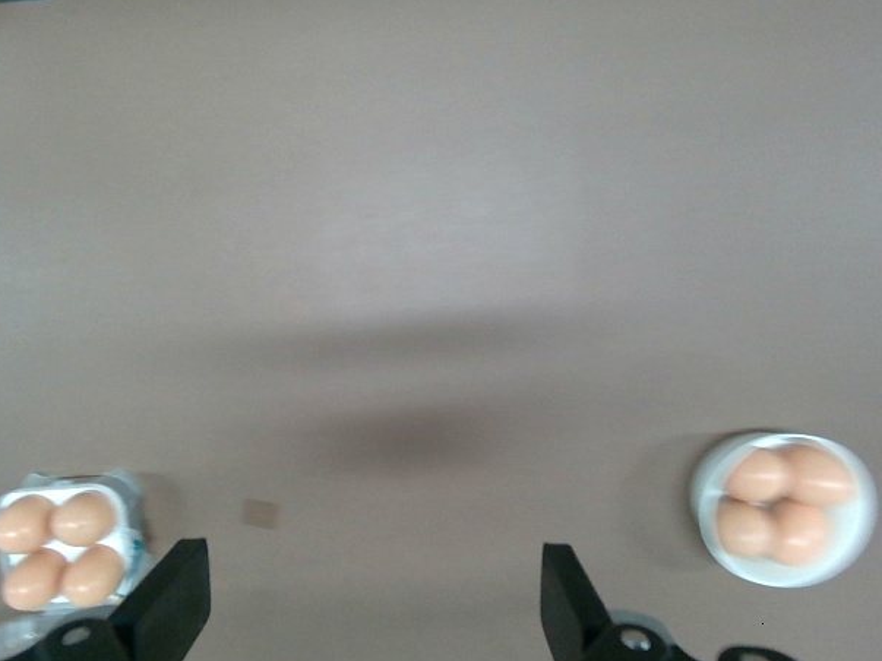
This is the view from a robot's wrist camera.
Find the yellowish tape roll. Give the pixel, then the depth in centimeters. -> I don't see a yellowish tape roll.
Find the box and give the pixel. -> [59, 549]
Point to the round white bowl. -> [783, 506]
